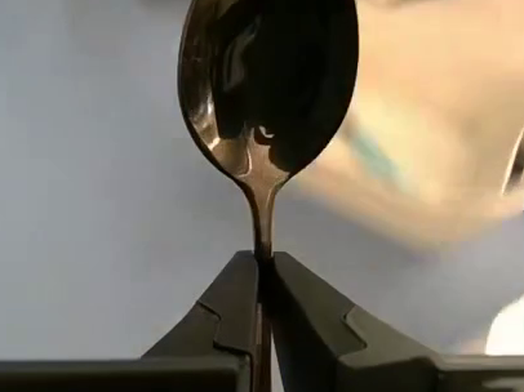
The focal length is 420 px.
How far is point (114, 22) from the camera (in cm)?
40.9
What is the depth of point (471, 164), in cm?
33.3
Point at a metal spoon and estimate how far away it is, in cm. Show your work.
Position in the image: (267, 62)
Endpoints: (182, 111), (346, 111)
Span in pixels = 346 − 182 = 164 px
Actual span ≈ 4.1 cm
Depth = focal length × actual span / span in pixels = 420 × 4.1 / 164 = 10.5 cm
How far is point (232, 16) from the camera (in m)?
0.102
